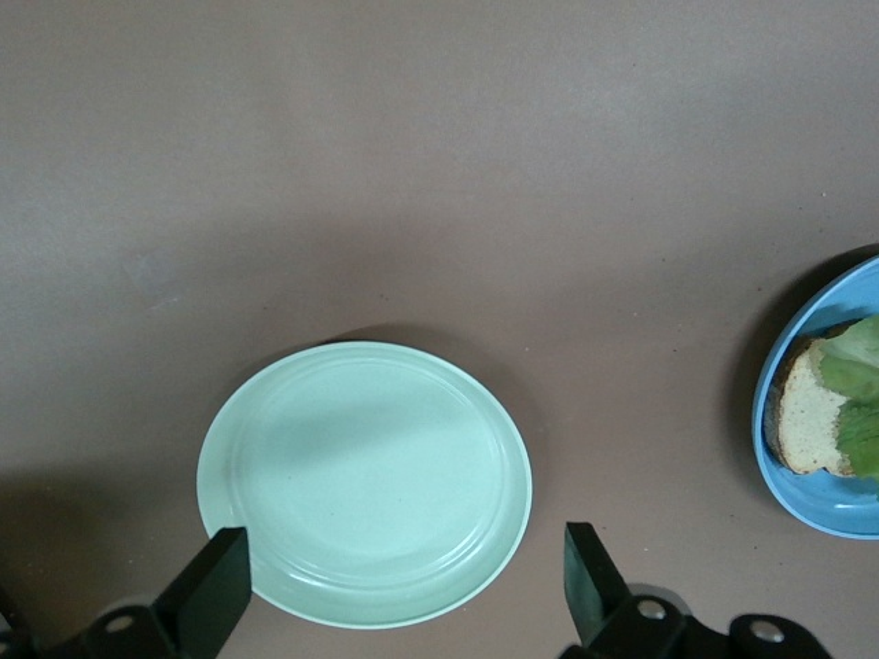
If the blue plate located at (834, 504) were dragged vertically to the bottom of the photo, would the bottom-right quarter contain it?
Answer: Yes.
Turned upside down by a half turn, would the image show the blue plate located at (834, 504) in its left half?
Answer: Yes.
